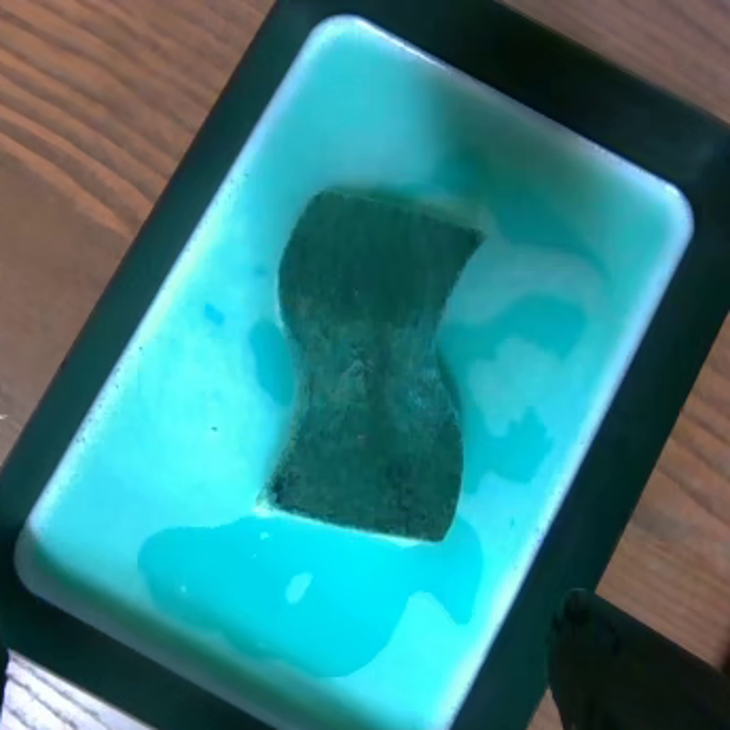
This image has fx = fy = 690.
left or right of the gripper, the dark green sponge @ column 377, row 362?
right
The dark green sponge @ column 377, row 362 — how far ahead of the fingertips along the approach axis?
Around 14.0 cm to go.
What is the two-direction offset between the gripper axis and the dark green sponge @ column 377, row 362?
Move 3.4 cm right and 2.4 cm down.
